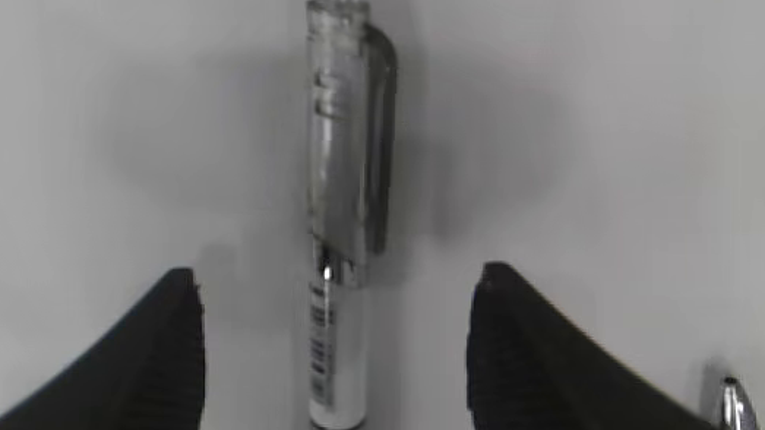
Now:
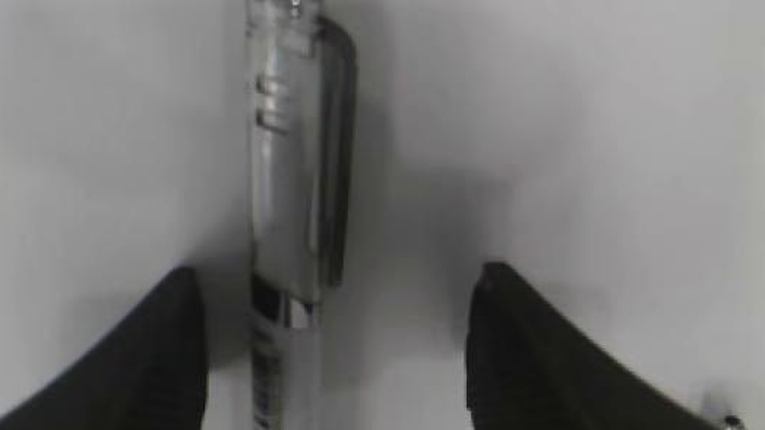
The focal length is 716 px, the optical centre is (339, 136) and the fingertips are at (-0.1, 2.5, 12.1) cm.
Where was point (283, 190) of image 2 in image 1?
[336, 166]
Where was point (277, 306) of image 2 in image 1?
[330, 265]
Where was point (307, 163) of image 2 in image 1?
[357, 144]
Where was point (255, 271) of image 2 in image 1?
[311, 233]
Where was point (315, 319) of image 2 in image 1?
[362, 280]
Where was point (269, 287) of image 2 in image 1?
[323, 248]
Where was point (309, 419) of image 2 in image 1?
[357, 367]
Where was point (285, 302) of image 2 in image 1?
[337, 262]
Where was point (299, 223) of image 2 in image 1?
[349, 194]
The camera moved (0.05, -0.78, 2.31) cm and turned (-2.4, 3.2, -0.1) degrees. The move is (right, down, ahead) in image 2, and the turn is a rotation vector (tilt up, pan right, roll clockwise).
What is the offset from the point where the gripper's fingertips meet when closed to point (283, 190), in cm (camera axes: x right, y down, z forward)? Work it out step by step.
Match in image 1: (336, 166)
Lens distortion: small
Without the rotation = (336, 166) rotated by (2.4, -3.2, 0.1) degrees = (296, 136)
Disparity in y = 136 - 190 = -54 px
Pixels from centre = 136 - 136 = 0 px
Depth = (focal length * move down - pixels from centre * move ahead) / disparity = (716 * (-0.78) - 0 * 2.31) / (-54) = (-558.48 - 0) / (-54) = -558.48 / (-54) = 10.3 cm
Right of the camera = (x - centre x) * depth / focal length = (283 - 339) * 10.3 / 716 = -0.8 cm
Down from the camera = (y - centre y) * depth / focal length = (190 - 136) * 10.3 / 716 = 0.8 cm
From the fingertips = (right, down, depth) - fingertips = (-0.8, 0.8, 10.3) - (-0.1, 2.5, 12.1) = (-0.7, -1.7, -1.8) cm
If I closed now, would that point be between the fingertips? no
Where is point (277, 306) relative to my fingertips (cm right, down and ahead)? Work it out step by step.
Match in image 1: (330, 265)
Lens distortion: small
Without the rotation = (330, 265) rotated by (2.4, -3.2, 0.1) degrees = (290, 234)
Disparity in y = 234 - 306 = -72 px
Pixels from centre = 234 - 136 = 98 px
Depth = (focal length * move down - pixels from centre * move ahead) / disparity = (716 * (-0.78) - 98 * 2.31) / (-72) = (-558.48 - 226.38) / (-72) = -784.86 / (-72) = 10.9 cm
Right of the camera = (x - centre x) * depth / focal length = (277 - 339) * 10.9 / 716 = -0.9 cm
Down from the camera = (y - centre y) * depth / focal length = (306 - 136) * 10.9 / 716 = 2.6 cm
From the fingertips = (right, down, depth) - fingertips = (-0.9, 2.6, 10.9) - (-0.1, 2.5, 12.1) = (-0.8, 0.1, -1.2) cm
If I closed now, would that point be between the fingertips? yes
